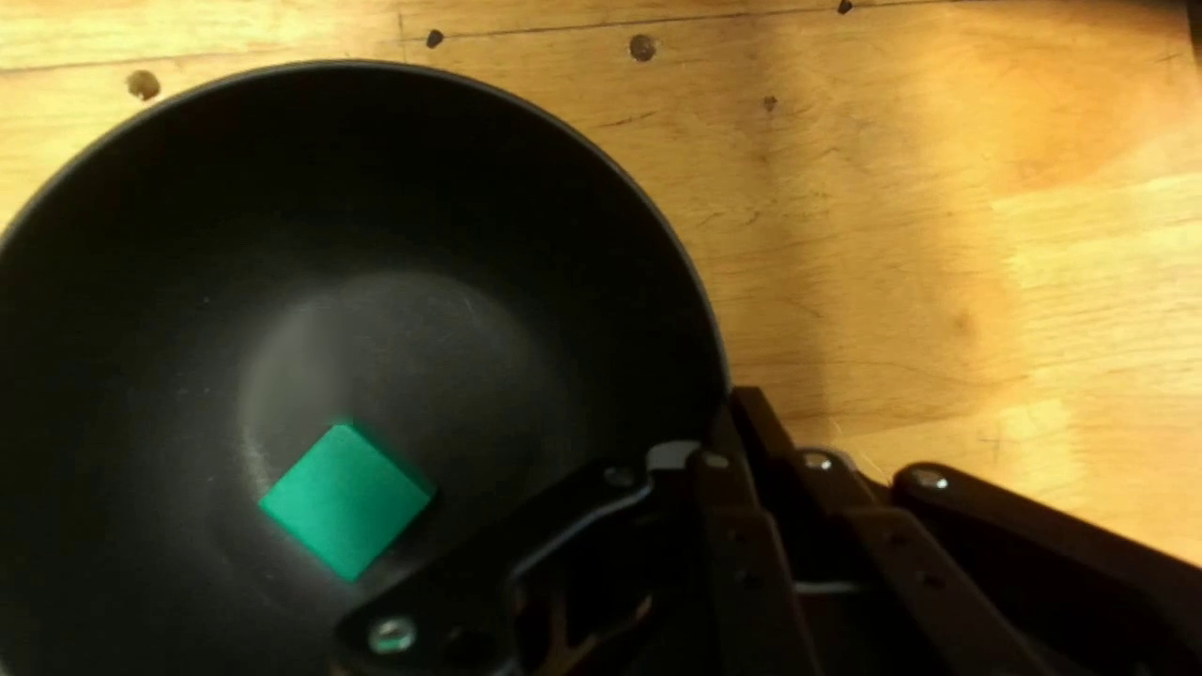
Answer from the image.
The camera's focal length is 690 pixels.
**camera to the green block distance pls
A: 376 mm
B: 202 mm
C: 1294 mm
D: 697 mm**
B

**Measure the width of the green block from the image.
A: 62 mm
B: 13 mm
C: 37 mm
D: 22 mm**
C

